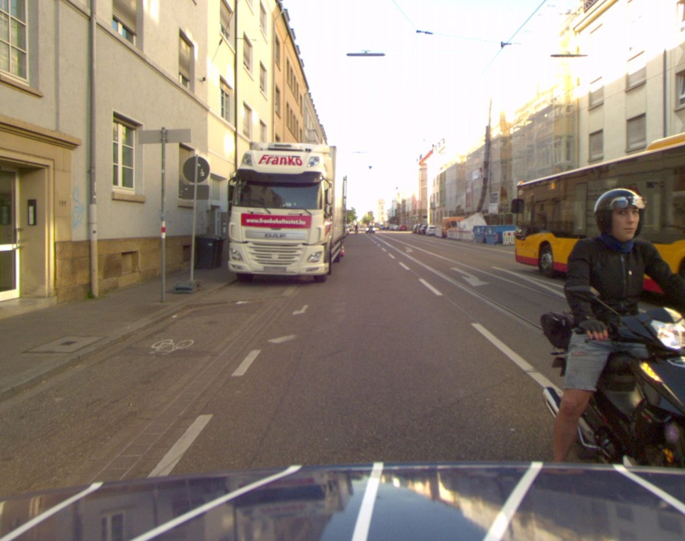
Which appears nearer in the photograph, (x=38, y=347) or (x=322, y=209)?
(x=38, y=347)

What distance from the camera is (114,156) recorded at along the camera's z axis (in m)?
10.7

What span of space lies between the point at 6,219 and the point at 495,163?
40.3m

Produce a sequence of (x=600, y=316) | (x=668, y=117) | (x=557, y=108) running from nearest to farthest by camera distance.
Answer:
(x=600, y=316) → (x=668, y=117) → (x=557, y=108)

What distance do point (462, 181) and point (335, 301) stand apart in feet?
169

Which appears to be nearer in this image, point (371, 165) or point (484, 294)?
point (484, 294)

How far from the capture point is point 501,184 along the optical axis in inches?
1597

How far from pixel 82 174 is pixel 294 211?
4490 millimetres

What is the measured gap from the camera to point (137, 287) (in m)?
11.6

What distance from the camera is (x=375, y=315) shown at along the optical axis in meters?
8.61

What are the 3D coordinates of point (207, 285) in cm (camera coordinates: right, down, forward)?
(-340, 35, 1252)

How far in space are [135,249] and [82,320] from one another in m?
3.65

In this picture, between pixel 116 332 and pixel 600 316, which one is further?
pixel 116 332

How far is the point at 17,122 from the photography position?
760 centimetres

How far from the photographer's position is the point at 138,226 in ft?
38.1

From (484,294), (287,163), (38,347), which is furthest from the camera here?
(287,163)

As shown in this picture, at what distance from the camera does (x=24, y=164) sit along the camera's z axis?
304 inches

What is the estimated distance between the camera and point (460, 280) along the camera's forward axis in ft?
43.0

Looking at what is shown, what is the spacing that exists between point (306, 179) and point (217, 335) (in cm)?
538

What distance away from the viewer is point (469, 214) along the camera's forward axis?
53212 mm

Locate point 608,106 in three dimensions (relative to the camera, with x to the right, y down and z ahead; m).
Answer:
(15.73, -9.64, 25.69)

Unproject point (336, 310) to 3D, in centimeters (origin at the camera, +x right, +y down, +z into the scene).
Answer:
(-6, 75, 924)

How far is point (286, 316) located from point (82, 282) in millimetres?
4015
